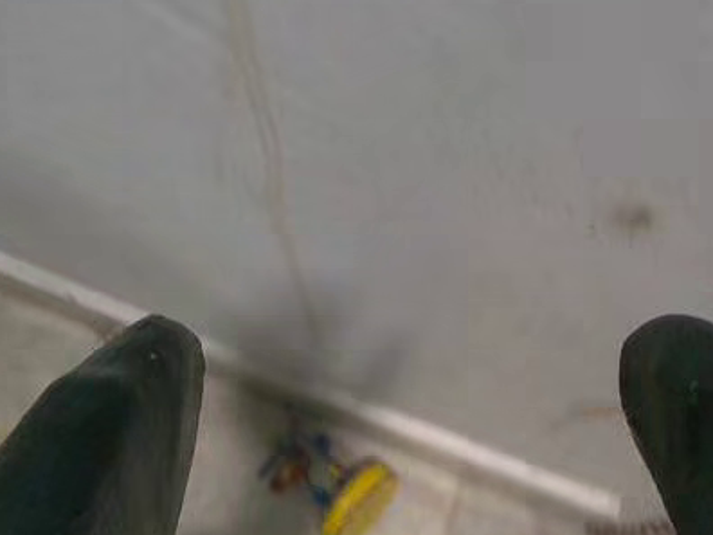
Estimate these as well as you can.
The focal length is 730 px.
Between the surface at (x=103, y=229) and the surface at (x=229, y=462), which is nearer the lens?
the surface at (x=103, y=229)
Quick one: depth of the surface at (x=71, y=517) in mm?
59 millimetres
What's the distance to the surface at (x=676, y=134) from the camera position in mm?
202 millimetres
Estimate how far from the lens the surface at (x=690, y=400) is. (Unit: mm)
82 millimetres
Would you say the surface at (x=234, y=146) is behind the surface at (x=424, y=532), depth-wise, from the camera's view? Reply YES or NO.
NO
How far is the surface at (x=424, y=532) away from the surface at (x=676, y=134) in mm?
545 millimetres
